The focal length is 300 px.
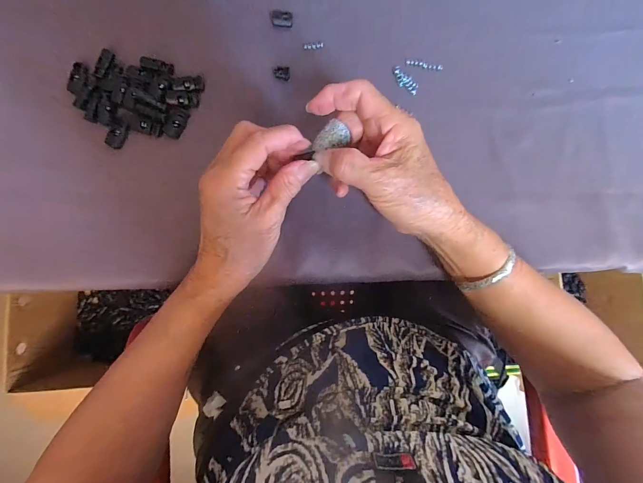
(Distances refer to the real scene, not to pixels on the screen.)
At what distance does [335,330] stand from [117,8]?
0.38m

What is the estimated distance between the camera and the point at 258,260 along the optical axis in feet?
0.73

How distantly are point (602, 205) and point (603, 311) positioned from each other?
2.076ft

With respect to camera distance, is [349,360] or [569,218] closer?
[349,360]

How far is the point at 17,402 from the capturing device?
102.7 centimetres

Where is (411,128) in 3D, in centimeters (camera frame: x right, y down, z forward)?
(6.5, -8.1, 21.8)

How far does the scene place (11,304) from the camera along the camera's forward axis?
58.0 cm

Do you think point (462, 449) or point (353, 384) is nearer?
point (462, 449)

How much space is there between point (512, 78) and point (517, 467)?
35.3cm

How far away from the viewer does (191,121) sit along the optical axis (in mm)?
290

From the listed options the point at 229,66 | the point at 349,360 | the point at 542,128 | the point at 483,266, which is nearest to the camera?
the point at 483,266

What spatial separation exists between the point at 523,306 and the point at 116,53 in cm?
42.7

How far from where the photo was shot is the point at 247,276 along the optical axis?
0.739ft

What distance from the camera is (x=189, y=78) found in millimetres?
289

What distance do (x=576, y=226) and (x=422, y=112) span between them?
0.667 feet

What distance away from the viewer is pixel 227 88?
0.974 ft

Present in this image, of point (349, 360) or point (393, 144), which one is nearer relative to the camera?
point (393, 144)

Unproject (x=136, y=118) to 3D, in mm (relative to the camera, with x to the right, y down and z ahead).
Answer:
(-171, -114, 280)

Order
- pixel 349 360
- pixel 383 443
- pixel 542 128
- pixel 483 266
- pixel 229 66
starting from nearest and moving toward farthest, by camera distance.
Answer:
pixel 383 443 → pixel 483 266 → pixel 349 360 → pixel 229 66 → pixel 542 128

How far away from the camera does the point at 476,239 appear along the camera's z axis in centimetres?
23.1

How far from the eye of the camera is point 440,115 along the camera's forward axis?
316 mm

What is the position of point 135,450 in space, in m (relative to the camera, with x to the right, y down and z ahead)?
(-0.142, 0.159, 0.231)

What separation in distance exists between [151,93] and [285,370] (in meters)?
0.29
